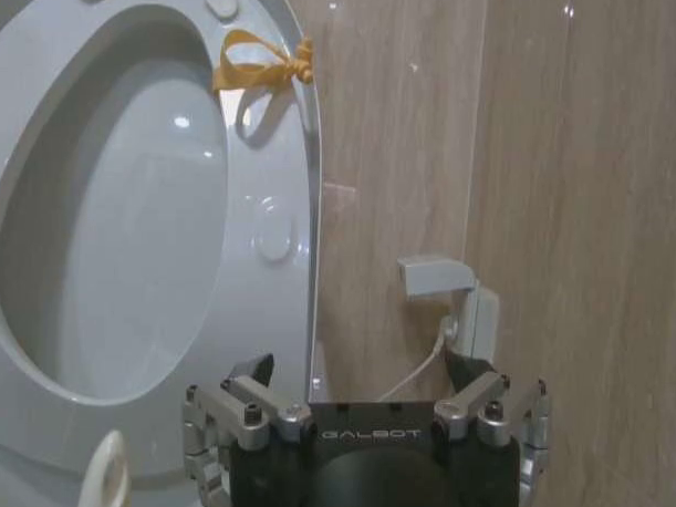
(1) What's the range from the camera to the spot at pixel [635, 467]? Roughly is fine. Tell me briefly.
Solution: The camera is separated from the spot at pixel [635, 467] by 31 cm.
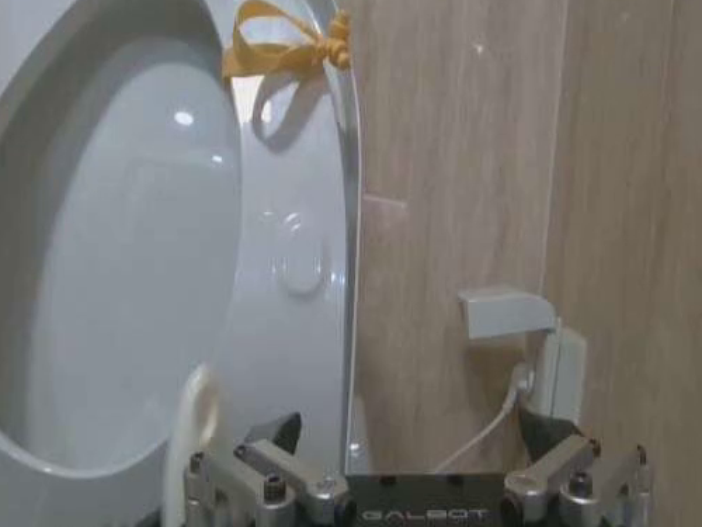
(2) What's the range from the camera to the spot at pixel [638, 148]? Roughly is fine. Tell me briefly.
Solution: The camera is separated from the spot at pixel [638, 148] by 47 cm.
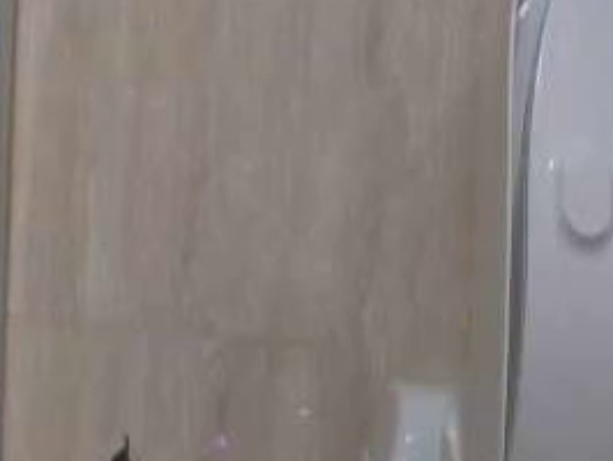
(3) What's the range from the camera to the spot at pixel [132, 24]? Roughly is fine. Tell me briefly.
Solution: The camera is separated from the spot at pixel [132, 24] by 74 cm.
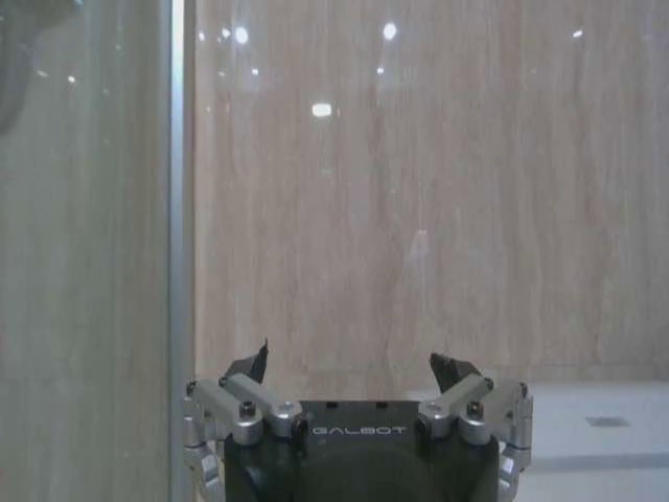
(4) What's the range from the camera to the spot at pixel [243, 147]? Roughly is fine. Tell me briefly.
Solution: The camera is separated from the spot at pixel [243, 147] by 66 cm.
